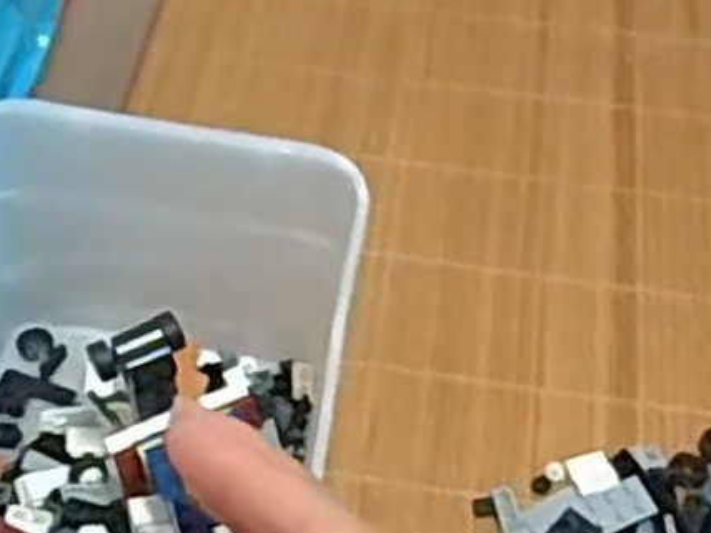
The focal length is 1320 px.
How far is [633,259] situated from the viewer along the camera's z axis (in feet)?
1.965

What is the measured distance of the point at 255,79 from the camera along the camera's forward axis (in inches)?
26.15

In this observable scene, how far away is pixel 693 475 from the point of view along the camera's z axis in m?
0.522

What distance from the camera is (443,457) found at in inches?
20.82

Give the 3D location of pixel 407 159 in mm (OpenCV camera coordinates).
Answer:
(24, -51, 635)

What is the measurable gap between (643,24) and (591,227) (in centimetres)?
15.1

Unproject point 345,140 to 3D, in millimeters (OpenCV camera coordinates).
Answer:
(-6, -61, 643)

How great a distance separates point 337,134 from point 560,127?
4.30 inches

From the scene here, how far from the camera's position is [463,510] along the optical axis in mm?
511

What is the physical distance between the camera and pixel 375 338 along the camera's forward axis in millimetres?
564

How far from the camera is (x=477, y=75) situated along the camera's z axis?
67.6cm

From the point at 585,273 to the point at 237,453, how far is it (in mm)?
320

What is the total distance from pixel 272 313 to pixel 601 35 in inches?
10.21

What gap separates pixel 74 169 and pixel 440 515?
0.192 meters

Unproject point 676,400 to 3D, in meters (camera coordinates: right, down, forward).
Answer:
(0.132, 0.056, 0.553)

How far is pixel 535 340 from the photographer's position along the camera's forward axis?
1.870 feet

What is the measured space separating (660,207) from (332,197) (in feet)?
0.698

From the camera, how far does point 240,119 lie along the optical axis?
0.647 m
